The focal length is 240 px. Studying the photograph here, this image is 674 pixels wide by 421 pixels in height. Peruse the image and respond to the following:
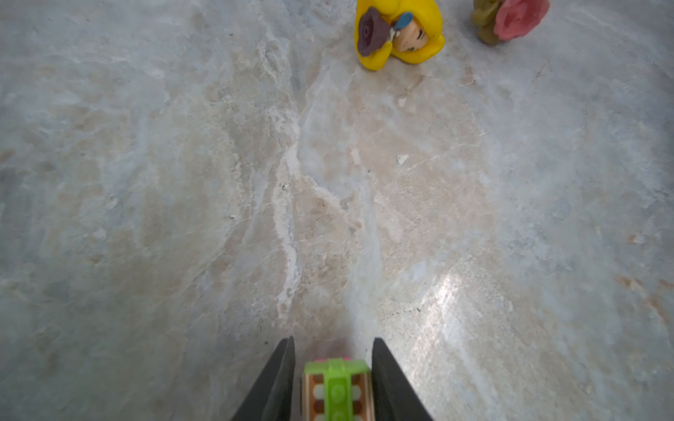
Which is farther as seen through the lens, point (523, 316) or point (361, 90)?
point (361, 90)

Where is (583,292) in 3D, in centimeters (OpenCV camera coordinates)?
(14.3, 4.1, 13.4)

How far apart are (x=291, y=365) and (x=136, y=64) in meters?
0.197

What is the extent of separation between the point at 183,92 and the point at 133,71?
0.037m

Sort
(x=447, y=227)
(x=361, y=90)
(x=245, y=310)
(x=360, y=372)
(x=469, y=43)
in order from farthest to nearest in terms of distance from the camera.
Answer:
(x=469, y=43) → (x=361, y=90) → (x=447, y=227) → (x=245, y=310) → (x=360, y=372)

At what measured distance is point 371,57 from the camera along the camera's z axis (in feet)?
0.516

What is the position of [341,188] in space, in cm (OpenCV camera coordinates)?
(0.6, -1.5, 14.1)

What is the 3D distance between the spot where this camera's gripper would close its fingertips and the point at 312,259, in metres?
0.045

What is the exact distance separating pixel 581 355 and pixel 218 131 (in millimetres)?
234

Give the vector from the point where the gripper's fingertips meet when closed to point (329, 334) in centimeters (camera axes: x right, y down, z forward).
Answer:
(0.0, 0.4, 2.3)

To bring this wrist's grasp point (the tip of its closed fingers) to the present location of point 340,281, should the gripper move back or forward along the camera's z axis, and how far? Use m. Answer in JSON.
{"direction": "forward", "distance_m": 0.031}

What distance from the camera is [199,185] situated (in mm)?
134

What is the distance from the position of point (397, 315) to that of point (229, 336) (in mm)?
84

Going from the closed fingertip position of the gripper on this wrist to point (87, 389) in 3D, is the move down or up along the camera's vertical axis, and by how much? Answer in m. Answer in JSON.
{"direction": "down", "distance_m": 0.020}

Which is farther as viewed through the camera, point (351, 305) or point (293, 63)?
point (293, 63)

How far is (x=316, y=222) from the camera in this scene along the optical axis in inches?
5.25

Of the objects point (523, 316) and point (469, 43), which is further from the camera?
point (469, 43)

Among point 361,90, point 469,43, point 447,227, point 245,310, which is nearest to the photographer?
point 245,310

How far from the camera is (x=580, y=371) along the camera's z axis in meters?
0.121

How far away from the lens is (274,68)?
0.538ft

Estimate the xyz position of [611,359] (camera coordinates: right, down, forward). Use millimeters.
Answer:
(148, 71, 124)

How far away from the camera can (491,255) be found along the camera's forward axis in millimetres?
136

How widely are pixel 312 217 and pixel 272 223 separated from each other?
0.074 feet

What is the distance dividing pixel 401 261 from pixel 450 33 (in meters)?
0.180

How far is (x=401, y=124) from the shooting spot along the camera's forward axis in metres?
0.159

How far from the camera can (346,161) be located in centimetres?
14.7

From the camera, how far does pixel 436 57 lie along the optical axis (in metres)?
0.180
